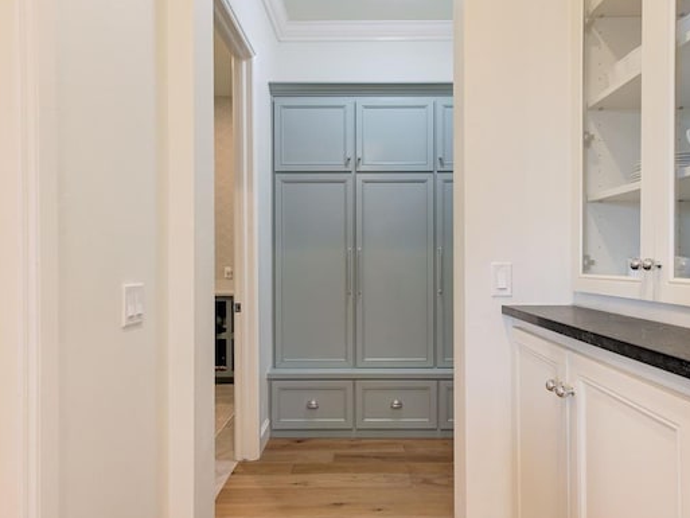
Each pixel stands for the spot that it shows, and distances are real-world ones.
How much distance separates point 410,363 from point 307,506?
1.11 meters

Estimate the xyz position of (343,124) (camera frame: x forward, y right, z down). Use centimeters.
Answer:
(291, 0, -92)

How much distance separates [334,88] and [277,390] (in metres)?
2.06

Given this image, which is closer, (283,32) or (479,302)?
(479,302)

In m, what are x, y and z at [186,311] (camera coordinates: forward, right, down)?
(1.43, -0.52, 0.17)

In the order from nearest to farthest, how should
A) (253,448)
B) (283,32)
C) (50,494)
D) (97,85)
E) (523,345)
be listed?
(50,494), (97,85), (523,345), (253,448), (283,32)

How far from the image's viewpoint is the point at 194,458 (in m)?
1.43

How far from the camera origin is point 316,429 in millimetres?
2814

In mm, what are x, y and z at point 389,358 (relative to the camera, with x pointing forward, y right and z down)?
(2846, 304, 673)

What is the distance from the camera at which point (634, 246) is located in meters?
1.19

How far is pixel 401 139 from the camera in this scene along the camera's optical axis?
114 inches

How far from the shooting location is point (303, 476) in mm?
2349

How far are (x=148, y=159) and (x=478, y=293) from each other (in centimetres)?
116

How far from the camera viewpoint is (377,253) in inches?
114

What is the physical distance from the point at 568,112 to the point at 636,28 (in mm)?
320

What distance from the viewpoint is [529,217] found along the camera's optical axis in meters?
1.47

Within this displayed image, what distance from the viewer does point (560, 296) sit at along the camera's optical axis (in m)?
1.46

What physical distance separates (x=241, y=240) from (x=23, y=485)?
1772mm

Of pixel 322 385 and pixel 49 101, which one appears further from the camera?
pixel 322 385

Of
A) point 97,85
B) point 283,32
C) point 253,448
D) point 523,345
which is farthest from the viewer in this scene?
point 283,32

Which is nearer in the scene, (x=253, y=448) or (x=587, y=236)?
(x=587, y=236)

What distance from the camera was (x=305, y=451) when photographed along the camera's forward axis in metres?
2.65

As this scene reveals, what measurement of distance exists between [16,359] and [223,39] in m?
1.99
